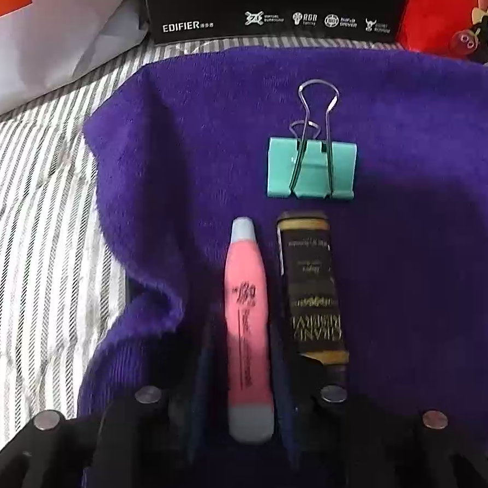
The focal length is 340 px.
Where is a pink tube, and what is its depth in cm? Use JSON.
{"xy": [249, 404], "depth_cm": 10.6}
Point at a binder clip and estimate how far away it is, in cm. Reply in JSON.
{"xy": [306, 166], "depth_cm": 14.9}
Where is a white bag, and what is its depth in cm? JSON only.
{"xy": [25, 11], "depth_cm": 12.9}
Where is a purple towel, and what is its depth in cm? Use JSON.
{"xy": [467, 315], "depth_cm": 12.8}
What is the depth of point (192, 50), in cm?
22.8
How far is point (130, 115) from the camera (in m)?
0.144
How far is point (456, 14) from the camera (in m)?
0.185
